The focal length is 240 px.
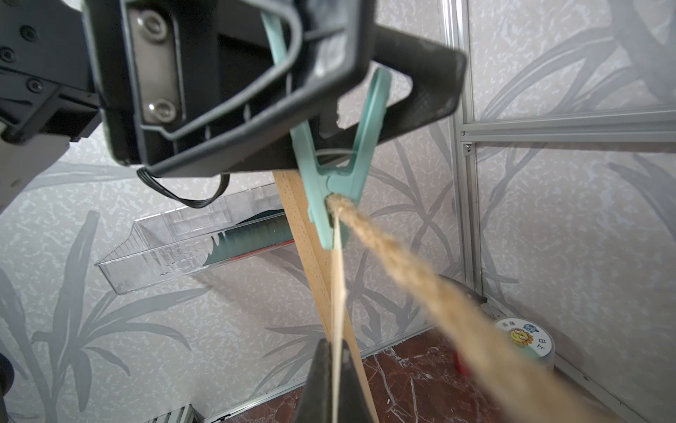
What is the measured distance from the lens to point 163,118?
69mm

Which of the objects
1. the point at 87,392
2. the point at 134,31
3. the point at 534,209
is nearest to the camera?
the point at 134,31

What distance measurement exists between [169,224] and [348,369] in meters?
0.469

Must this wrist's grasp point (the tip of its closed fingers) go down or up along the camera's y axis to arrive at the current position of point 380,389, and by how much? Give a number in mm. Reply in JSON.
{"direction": "down", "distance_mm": 269}

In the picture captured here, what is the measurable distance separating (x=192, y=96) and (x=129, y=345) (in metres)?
0.615

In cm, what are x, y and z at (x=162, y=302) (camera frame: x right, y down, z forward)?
(-33.4, 16.5, 47.1)

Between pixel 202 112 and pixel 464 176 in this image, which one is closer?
pixel 202 112

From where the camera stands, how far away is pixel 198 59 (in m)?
0.069

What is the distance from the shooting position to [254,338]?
0.534 m

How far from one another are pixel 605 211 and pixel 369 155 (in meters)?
0.428

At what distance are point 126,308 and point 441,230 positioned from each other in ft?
2.241

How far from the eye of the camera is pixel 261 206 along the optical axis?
0.458m

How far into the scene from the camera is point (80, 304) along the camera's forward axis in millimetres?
439

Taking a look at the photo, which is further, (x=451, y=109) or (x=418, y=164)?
(x=418, y=164)

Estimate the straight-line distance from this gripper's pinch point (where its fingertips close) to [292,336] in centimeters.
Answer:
51.5

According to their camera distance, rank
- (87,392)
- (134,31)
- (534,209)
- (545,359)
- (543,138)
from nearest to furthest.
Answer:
1. (134,31)
2. (543,138)
3. (545,359)
4. (534,209)
5. (87,392)

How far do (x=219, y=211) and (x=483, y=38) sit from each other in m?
0.553

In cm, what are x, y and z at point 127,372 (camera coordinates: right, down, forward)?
(-42.0, 30.7, 49.0)

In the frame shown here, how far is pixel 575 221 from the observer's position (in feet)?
1.179

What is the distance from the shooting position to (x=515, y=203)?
444mm

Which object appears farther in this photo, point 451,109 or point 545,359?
point 545,359

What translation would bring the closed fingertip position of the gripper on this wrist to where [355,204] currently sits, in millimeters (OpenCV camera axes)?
(10, -54, 5)

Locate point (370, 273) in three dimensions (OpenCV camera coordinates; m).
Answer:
(0.094, 0.131, 0.555)

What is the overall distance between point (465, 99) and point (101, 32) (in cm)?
54.4

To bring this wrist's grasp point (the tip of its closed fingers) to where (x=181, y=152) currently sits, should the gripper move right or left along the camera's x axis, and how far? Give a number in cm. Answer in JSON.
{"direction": "left", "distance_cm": 4.3}

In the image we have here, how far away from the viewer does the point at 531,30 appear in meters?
0.344

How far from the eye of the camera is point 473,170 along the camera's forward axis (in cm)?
50.6
